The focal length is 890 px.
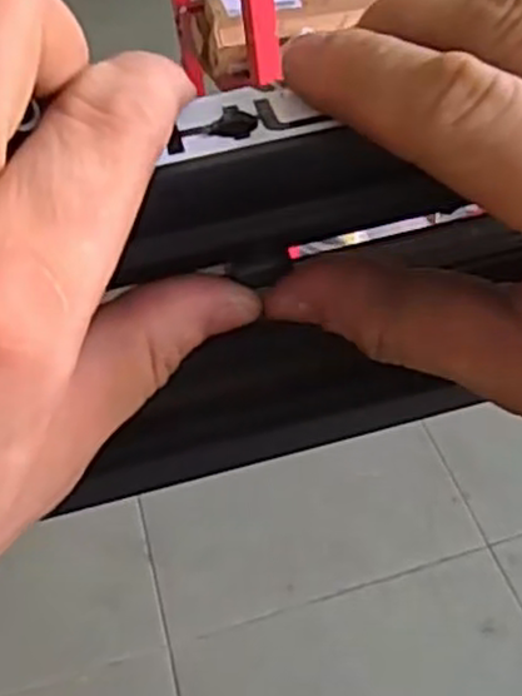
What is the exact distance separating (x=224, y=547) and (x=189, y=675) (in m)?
0.16

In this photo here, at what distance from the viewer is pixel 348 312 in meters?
0.19

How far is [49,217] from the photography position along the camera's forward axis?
0.472 feet

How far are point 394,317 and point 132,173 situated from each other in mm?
64

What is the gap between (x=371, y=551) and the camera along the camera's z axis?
1.12 metres

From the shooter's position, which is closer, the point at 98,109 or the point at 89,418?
the point at 98,109

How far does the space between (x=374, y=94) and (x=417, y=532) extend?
40.39 inches

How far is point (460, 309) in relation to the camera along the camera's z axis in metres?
0.18

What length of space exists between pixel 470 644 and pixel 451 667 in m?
0.04

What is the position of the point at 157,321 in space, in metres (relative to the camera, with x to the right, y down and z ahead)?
(-0.021, -0.006, 0.181)

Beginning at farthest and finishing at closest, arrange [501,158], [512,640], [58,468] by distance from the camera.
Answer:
[512,640] > [58,468] > [501,158]

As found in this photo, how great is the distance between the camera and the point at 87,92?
0.504 ft

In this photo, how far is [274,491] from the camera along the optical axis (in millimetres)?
1158

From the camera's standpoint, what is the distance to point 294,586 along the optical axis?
1096mm

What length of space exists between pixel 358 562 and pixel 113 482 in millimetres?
957

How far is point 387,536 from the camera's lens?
1.13 meters

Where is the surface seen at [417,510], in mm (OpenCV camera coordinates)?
(202, 208, 1146)

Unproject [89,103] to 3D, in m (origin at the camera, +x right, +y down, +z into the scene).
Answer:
(-0.029, -0.042, 0.152)

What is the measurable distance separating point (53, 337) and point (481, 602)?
3.251ft

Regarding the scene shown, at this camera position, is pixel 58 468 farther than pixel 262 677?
No

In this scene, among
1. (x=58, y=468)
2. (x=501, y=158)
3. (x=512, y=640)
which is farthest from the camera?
(x=512, y=640)

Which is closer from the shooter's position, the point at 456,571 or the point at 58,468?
the point at 58,468

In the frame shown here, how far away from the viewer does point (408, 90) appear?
0.512 ft
